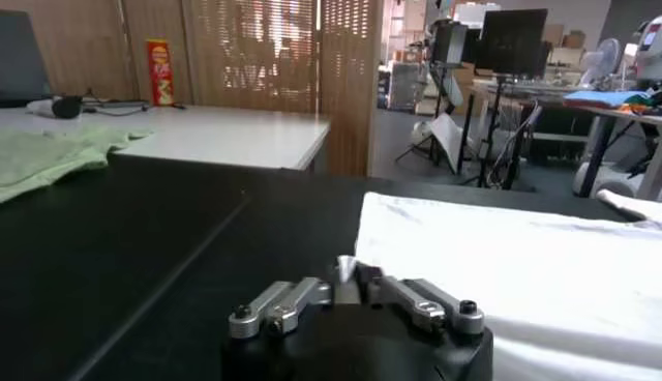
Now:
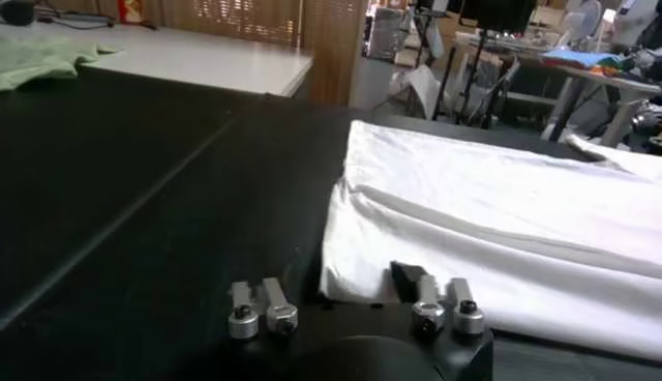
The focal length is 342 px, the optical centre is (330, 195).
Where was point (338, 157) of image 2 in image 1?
[351, 233]
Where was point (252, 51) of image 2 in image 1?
[274, 121]
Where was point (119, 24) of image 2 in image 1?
[153, 107]
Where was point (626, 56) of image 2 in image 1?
[655, 90]
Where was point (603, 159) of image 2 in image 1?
[643, 219]
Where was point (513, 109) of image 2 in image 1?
[542, 148]
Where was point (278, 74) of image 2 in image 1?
[296, 143]
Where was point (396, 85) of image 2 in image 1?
[418, 135]
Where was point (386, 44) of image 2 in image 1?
[405, 95]
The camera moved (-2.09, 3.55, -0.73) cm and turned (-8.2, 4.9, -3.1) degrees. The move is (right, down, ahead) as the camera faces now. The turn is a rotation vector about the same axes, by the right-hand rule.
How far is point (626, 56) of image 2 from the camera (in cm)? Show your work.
Match in image 1: (655, 90)
Lens distortion: small
With the camera's turn undone = (655, 90) rotated by (8.2, -4.9, 3.1) degrees = (624, 61)
Shift in y = 61 − 56 = 5 px, too small to triangulate
Depth by eye ≈ 217.5 cm
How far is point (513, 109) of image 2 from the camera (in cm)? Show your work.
Match in image 1: (542, 148)
Lens distortion: small
With the camera's turn undone = (542, 148) rotated by (8.2, -4.9, 3.1) degrees = (512, 111)
Shift in y = 111 − 109 = 2 px, too small to triangulate
Depth by eye ≈ 360.7 cm
